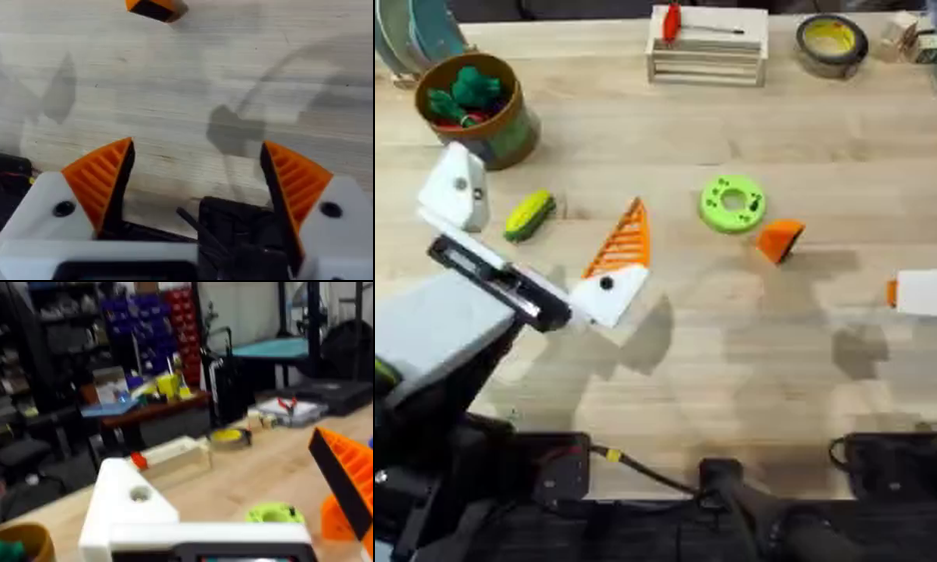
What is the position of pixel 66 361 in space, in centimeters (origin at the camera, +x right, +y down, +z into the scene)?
(-161.9, -82.2, 377.8)

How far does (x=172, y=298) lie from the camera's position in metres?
3.984

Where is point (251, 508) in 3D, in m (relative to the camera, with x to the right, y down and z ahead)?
(0.115, 0.152, 0.504)

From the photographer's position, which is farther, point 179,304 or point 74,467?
point 179,304

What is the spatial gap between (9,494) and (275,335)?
316.2 cm

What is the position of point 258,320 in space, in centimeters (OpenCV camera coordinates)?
(77.8, -109.8, 310.2)

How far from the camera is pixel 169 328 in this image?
397.0cm

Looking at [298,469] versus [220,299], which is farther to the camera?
[220,299]

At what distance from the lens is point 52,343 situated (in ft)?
11.906

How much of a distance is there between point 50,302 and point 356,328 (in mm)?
3423

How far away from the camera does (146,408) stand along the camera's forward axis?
1.655 m

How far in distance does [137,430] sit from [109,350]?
261.7cm

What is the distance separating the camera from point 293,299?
2899 mm

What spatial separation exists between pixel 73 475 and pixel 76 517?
236.5cm

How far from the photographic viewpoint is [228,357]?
243.2 cm

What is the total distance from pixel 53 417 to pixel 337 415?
2919 mm

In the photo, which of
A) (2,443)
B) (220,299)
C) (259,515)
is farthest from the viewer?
(220,299)

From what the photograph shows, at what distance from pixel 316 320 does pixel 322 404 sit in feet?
3.187

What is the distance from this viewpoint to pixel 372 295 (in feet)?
6.473

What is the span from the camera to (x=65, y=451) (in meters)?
3.112

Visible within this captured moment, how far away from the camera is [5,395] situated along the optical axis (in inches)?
136.19

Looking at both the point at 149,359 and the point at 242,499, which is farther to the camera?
the point at 149,359

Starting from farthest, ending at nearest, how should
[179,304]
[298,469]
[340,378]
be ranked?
1. [179,304]
2. [340,378]
3. [298,469]
